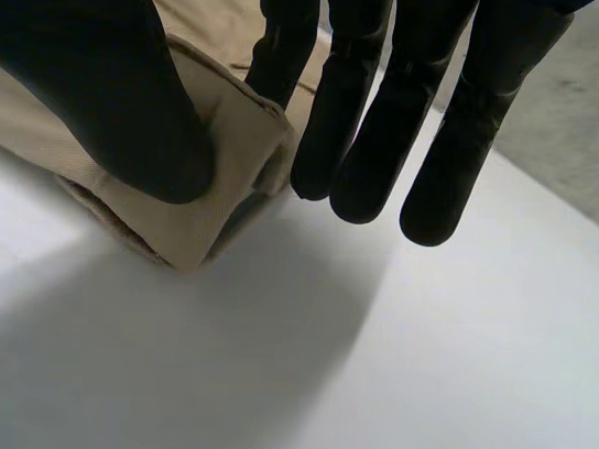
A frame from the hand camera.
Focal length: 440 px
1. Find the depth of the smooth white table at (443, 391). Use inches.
6.6in
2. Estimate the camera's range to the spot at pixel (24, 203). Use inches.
5.3in
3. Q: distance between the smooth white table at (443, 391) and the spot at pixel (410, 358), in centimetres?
1.7cm
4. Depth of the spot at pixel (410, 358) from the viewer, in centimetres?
17.4cm
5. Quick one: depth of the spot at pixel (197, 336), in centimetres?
13.1cm
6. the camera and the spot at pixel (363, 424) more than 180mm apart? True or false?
False
